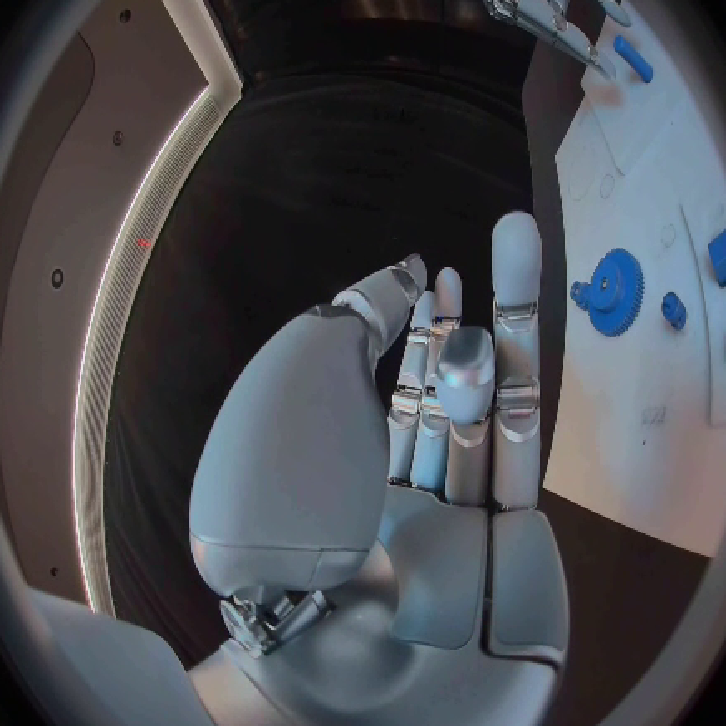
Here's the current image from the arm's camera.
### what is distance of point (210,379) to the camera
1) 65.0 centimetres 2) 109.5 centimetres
1)

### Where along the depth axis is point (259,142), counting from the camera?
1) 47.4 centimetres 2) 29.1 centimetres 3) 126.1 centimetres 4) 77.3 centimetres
4)

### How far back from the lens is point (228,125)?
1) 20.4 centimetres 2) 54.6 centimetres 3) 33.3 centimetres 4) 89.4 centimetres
4)

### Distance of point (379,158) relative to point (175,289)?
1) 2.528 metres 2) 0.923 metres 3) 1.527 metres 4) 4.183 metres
2)

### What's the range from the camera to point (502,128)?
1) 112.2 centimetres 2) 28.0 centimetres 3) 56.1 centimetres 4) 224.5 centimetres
3)

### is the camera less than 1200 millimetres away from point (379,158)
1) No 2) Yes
2)

